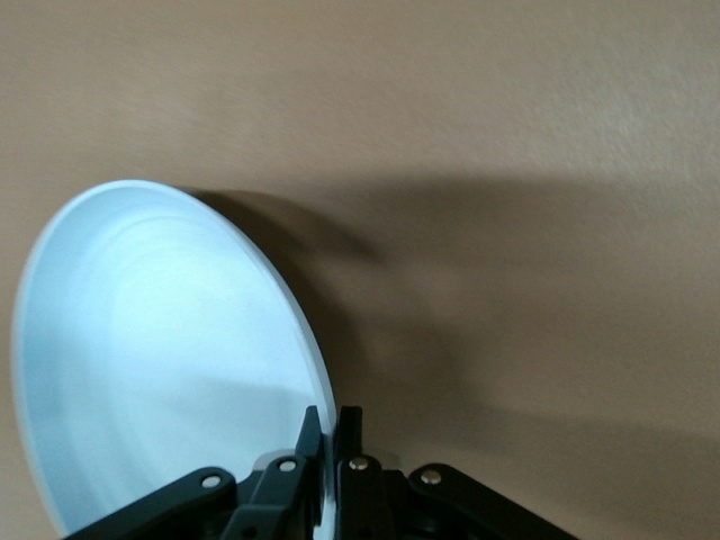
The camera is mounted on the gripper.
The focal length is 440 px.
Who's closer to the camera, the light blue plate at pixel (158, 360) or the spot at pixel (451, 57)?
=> the spot at pixel (451, 57)
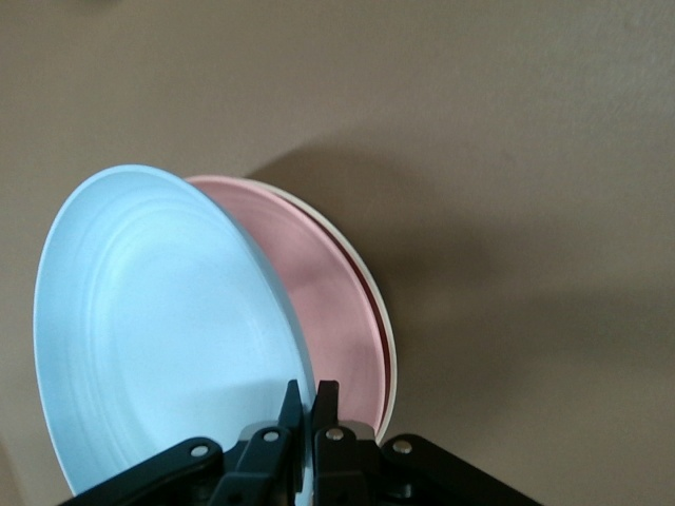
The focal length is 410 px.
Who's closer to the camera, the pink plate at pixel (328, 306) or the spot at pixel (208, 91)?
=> the pink plate at pixel (328, 306)
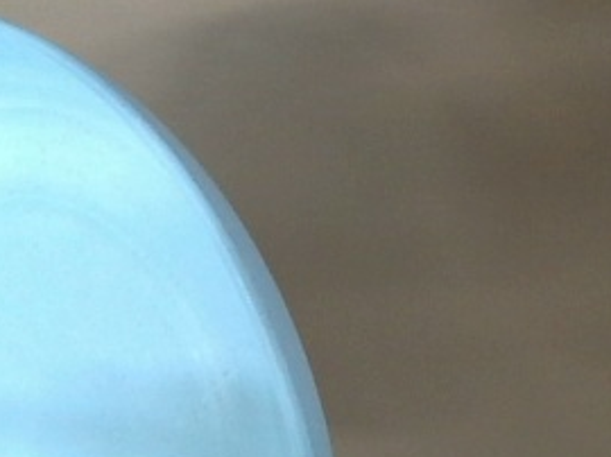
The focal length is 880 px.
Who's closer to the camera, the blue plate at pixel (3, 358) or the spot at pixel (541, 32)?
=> the blue plate at pixel (3, 358)
